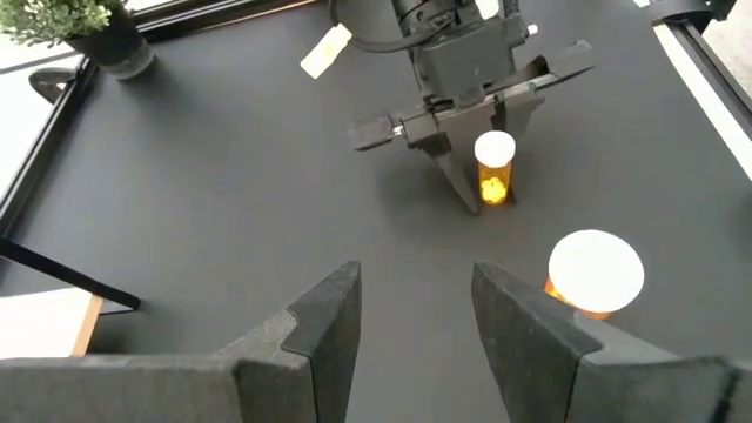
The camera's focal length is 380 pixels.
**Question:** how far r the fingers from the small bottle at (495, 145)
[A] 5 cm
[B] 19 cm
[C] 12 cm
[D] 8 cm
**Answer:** B

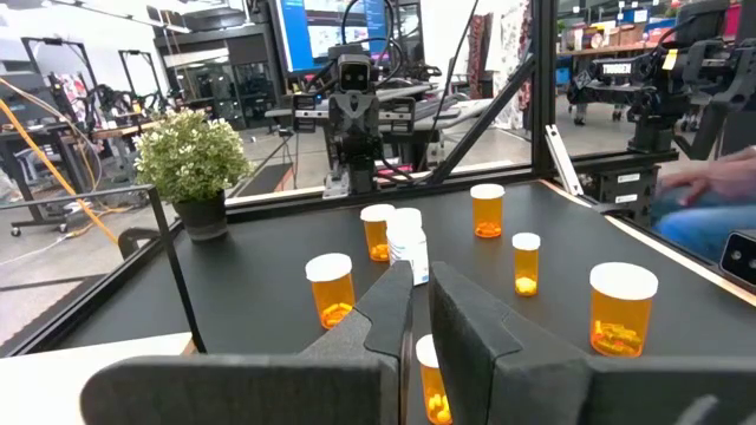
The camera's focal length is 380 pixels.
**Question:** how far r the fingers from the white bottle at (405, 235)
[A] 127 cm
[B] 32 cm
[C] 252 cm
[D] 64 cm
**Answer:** B

